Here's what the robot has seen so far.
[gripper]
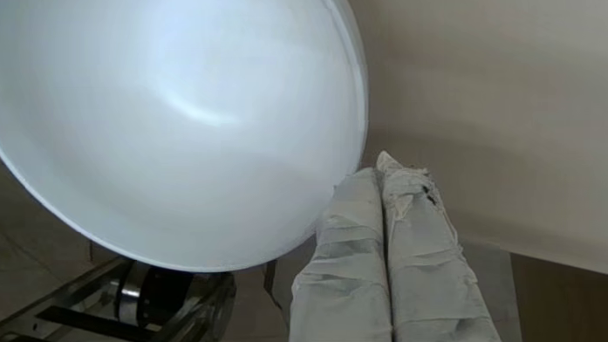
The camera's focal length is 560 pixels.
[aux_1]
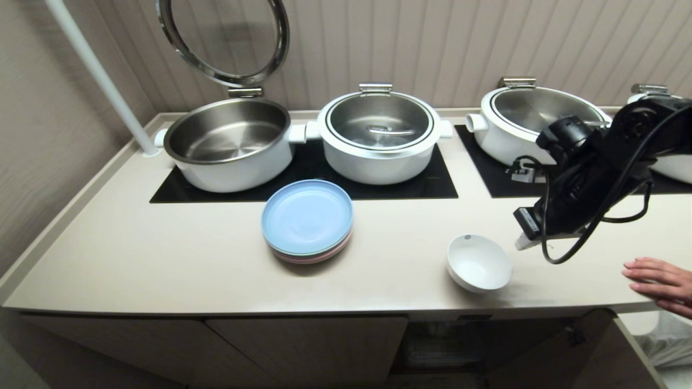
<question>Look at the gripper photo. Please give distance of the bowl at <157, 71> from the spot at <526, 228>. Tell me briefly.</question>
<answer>About 151 millimetres apart.</answer>
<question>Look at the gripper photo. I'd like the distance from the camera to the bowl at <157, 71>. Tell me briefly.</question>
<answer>194 millimetres, roughly.</answer>
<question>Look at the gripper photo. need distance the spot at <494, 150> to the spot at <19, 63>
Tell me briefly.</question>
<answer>Around 161 millimetres.</answer>
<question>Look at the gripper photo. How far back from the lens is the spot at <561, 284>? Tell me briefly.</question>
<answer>Looks like 593 millimetres.</answer>
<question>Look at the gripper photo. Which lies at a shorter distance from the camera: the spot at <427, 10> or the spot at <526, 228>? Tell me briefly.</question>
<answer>The spot at <427, 10>, it seems.</answer>
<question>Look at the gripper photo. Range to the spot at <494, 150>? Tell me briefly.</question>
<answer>The camera is 208 millimetres from the spot at <494, 150>.</answer>
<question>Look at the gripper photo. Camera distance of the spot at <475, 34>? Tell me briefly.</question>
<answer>Depth: 189 millimetres.</answer>
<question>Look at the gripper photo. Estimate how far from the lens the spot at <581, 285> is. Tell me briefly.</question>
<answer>532 millimetres or so.</answer>
